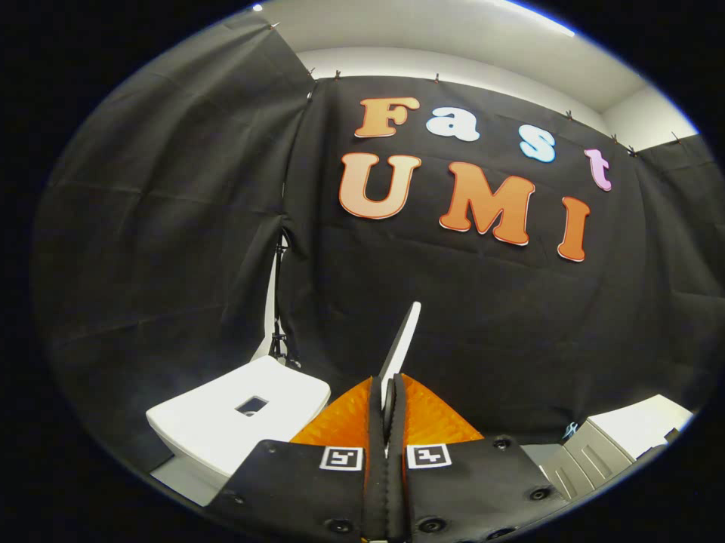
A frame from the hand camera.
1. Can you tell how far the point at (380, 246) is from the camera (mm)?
1086 mm
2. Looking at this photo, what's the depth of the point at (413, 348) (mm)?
1089 mm
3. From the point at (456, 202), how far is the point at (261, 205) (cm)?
86 cm
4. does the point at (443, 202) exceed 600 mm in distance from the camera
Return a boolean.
true
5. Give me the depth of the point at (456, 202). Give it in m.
0.96 m
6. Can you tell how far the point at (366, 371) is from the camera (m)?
1.21 m
